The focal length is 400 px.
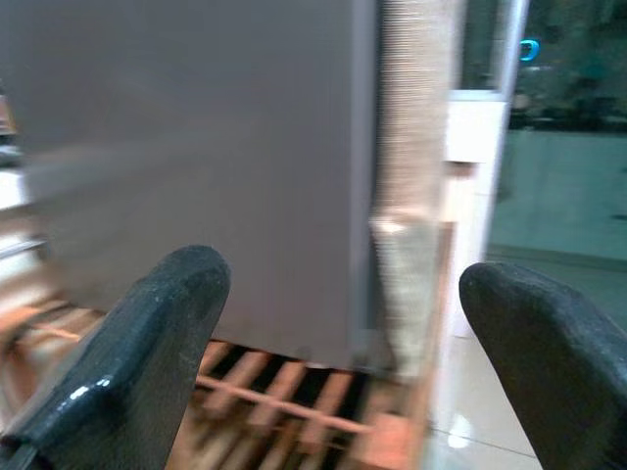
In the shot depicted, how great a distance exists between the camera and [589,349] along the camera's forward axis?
6.1cm

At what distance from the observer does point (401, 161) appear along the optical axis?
0.29m

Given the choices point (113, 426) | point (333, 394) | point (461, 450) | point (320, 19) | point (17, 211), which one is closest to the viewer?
point (113, 426)

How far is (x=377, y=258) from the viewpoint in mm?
312

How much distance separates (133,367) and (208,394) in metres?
0.36

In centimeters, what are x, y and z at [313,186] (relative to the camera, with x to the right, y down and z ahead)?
(-0.2, -3.8, 29.9)

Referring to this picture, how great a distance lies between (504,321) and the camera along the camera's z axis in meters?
0.08

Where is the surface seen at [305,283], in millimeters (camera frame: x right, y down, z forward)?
(-9, 39, 337)

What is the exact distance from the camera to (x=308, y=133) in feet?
0.94

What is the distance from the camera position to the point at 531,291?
0.08 m

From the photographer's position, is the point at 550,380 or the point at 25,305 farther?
the point at 25,305

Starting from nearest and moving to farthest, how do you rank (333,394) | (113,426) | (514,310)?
1. (113,426)
2. (514,310)
3. (333,394)

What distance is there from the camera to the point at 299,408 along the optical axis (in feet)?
1.13

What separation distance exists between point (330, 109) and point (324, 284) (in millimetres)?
139

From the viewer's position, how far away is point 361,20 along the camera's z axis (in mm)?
250

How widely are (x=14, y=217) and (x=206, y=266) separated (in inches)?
19.90

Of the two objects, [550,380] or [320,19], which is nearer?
[550,380]

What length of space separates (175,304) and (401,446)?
0.925ft

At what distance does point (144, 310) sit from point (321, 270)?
262 millimetres

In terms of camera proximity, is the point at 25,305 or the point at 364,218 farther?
the point at 25,305

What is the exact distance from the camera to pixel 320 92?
0.27 metres

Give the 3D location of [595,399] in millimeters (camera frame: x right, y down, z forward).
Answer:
(43, 25, 61)

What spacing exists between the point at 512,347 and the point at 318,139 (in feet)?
0.74
